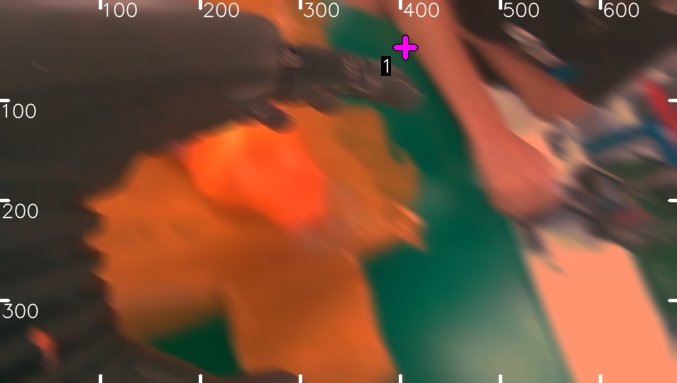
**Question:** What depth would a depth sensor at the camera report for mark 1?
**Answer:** 22.5 inches

